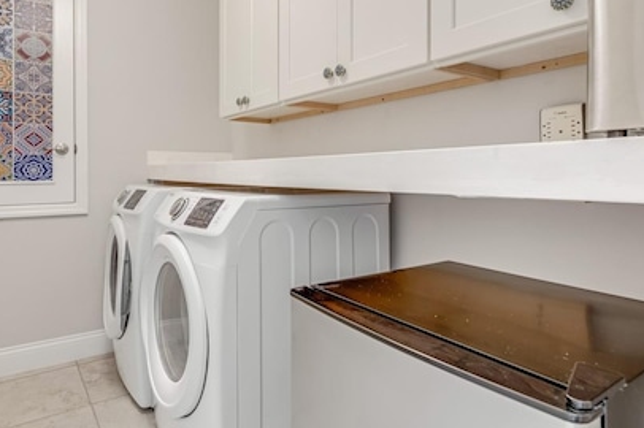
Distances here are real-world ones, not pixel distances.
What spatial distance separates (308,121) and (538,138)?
1.19 m

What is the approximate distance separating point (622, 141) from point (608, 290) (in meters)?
0.72

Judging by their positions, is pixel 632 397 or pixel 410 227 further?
pixel 410 227

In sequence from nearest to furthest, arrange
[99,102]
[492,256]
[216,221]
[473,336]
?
[473,336]
[216,221]
[492,256]
[99,102]

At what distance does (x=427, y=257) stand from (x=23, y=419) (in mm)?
1752

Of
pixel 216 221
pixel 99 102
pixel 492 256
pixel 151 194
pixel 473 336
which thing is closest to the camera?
pixel 473 336

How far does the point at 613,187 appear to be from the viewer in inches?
24.7

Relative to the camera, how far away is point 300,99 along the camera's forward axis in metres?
1.81

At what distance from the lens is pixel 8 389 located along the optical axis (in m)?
1.90

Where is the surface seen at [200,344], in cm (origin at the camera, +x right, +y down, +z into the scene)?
(-34, 35, 115)

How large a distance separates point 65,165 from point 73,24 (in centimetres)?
78

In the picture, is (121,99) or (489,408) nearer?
(489,408)

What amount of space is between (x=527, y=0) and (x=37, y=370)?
2603mm

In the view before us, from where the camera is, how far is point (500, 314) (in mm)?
842

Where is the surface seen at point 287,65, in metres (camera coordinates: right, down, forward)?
(-0.16, -0.65, 1.83)

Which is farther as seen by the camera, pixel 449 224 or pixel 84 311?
pixel 84 311

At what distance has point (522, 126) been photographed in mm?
1369

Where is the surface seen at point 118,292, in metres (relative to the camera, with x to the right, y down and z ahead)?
(-0.91, 0.35, 1.81)

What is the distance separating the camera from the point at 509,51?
118 cm

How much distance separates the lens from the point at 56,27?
210cm

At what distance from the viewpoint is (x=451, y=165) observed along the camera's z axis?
830mm

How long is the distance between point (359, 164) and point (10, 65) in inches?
79.5

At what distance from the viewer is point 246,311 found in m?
1.16
